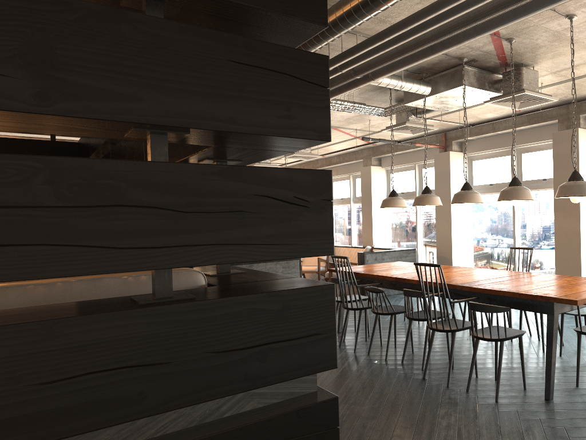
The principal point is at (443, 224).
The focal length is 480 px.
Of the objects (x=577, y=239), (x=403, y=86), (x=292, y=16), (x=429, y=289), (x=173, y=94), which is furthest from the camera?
(x=577, y=239)

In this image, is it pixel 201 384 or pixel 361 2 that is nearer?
pixel 201 384

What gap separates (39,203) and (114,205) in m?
0.15

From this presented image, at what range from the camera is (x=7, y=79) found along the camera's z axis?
1.08m

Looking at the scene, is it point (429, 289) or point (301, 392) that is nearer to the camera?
point (301, 392)

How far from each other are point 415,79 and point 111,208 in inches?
175

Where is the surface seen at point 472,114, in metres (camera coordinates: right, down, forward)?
(0.47, -1.82, 7.89)

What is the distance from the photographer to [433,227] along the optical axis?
10309 millimetres

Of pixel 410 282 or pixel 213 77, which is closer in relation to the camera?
pixel 213 77

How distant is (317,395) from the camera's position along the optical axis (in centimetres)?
163

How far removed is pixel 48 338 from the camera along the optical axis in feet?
3.68

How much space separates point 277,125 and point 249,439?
0.96 meters

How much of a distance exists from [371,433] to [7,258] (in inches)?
98.6

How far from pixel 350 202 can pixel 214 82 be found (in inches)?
451

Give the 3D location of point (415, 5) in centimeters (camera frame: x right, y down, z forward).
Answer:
(-23, -174, 377)

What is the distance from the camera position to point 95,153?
421 centimetres

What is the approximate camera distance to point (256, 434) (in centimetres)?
144

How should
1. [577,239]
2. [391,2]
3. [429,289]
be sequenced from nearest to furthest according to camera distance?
[391,2] → [429,289] → [577,239]

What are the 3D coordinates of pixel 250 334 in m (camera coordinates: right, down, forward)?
(-0.58, 0.33, 1.43)

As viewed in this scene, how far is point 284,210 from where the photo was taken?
4.94 feet

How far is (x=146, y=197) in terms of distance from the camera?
1.26 metres

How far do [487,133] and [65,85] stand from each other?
25.0ft

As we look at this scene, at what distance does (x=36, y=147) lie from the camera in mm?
5035
